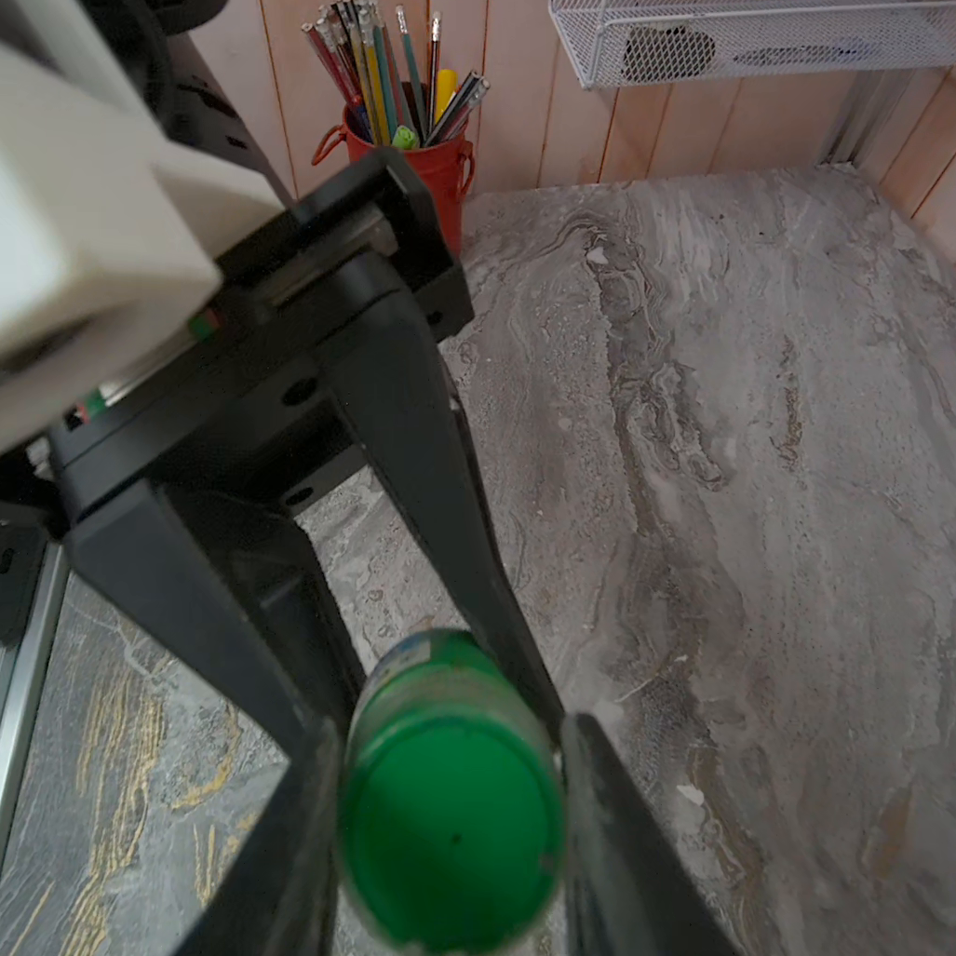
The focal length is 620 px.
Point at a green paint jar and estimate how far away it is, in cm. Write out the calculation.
Pixel: (452, 831)
Edge pixels: (341, 794), (561, 794)
Size in pixels = 561 - 341 = 220 px
Actual size ~ 2.9 cm
Depth = focal length * actual size / size in pixels = 620 * 2.9 / 220 = 8.2 cm
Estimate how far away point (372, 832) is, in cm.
8.1
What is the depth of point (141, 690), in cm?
33.8
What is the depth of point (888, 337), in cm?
50.2
